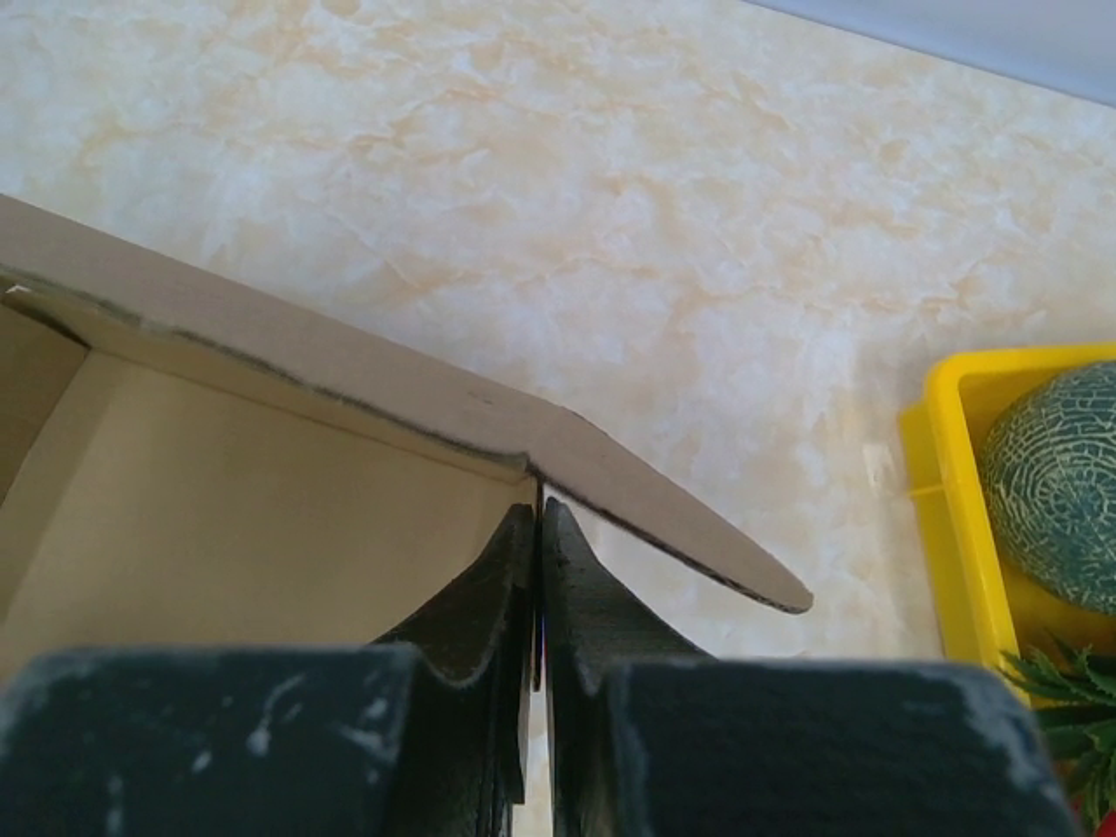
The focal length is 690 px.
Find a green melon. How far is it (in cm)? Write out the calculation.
Position in the image: (1048, 454)
Edges: (1047, 384), (1047, 588)
Size in pixels = 588 - 384 = 204 px
Physical size: about 9.5 cm
Distance = focal length * physical size / size in pixels = 690 * 9.5 / 204 = 32.1 cm
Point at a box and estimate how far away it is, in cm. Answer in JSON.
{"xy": [234, 466], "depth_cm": 35.4}
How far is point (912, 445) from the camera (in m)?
0.373
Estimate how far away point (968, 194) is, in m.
0.424
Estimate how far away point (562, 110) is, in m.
0.415
